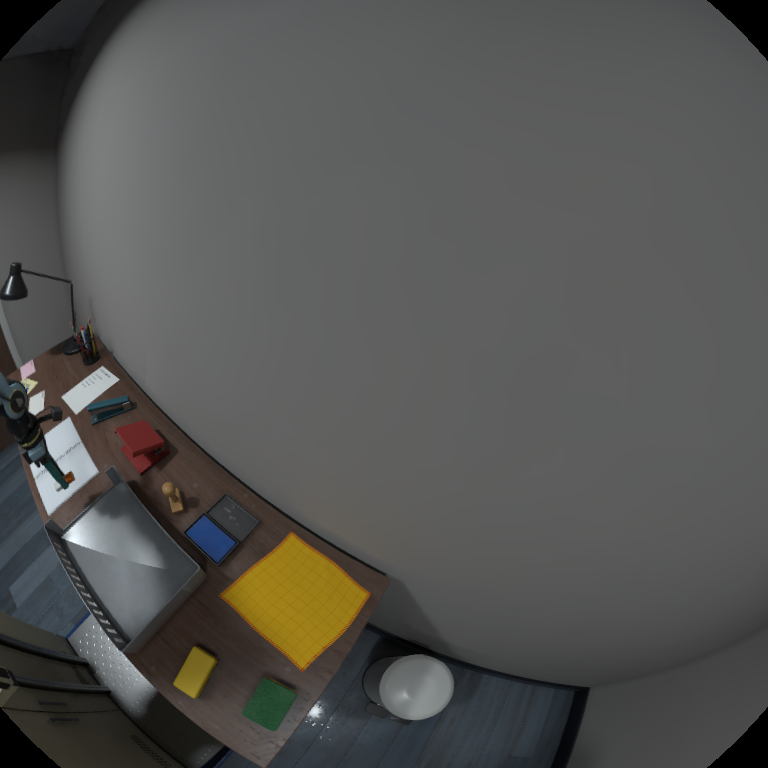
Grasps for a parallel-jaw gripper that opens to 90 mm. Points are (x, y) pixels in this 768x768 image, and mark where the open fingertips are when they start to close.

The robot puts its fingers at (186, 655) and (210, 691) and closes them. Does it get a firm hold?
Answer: Yes

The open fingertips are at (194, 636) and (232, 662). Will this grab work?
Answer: No

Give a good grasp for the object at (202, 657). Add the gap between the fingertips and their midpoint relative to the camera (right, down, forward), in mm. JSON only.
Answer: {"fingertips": [[182, 662], [214, 683]], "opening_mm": 69, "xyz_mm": [-329, 511, 282]}

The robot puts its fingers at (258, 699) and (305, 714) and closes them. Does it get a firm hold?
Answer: No

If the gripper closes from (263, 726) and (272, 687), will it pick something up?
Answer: No

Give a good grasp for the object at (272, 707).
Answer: [[249, 690], [293, 713]]

